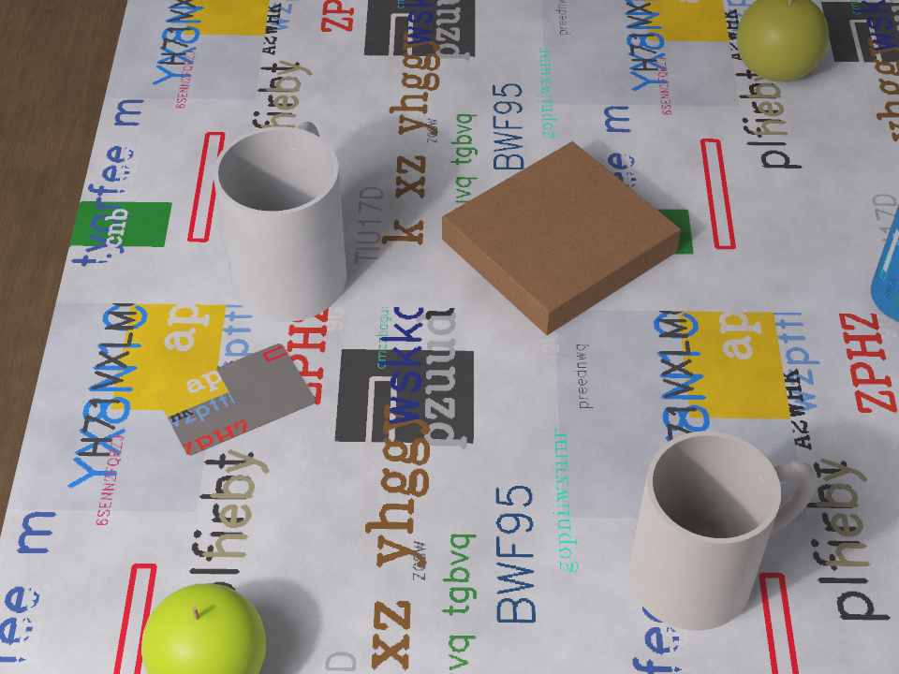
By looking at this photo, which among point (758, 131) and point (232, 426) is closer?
point (232, 426)

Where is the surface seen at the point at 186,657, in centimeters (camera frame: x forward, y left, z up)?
(74.8, 13.3, -16.2)

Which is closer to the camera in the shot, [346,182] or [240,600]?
[240,600]

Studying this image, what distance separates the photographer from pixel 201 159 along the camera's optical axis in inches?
41.41

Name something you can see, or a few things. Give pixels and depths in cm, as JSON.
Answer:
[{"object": "box", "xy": [560, 236], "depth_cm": 97.4}]

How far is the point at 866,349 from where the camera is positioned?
946 mm

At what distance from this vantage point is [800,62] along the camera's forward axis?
42.15 inches

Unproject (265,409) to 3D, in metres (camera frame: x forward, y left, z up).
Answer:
(0.912, 0.114, -0.045)

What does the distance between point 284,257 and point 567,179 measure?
215 mm

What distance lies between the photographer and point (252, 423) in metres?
0.906

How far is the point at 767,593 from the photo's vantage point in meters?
0.834

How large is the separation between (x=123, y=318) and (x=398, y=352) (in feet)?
0.595

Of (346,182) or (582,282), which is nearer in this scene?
(582,282)

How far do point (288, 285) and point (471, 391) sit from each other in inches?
5.24

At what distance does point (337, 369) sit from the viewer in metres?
0.934

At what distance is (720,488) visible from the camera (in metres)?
0.823

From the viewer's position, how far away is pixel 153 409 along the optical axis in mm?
913

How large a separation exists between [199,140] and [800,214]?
0.428 meters
